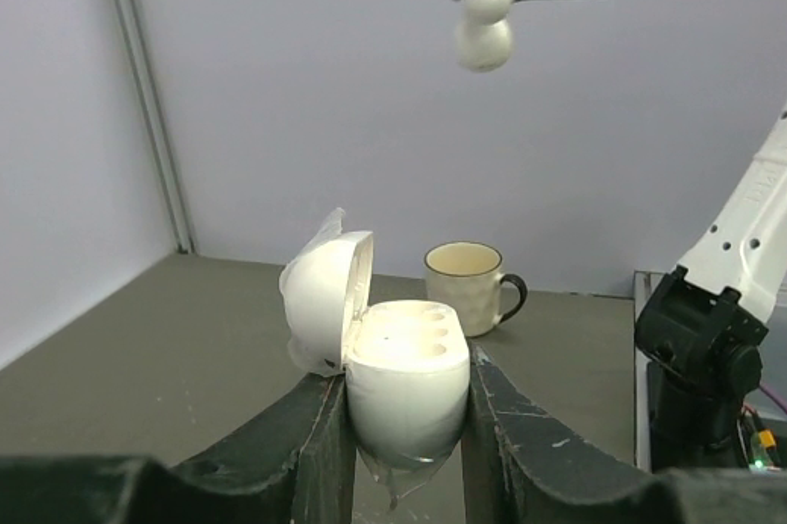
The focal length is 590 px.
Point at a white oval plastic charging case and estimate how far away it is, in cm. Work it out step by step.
Position in the image: (399, 349)
Edge pixels: (320, 244), (452, 447)
Size in pixels = sqrt((452 - 320)**2 + (447 - 244)**2) = 242 px
Real size ~ 4.7 cm
Depth = focal length * real size / size in pixels = 590 * 4.7 / 242 = 11.5 cm
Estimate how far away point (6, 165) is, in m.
0.713
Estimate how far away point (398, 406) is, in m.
0.107
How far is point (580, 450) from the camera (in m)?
0.083
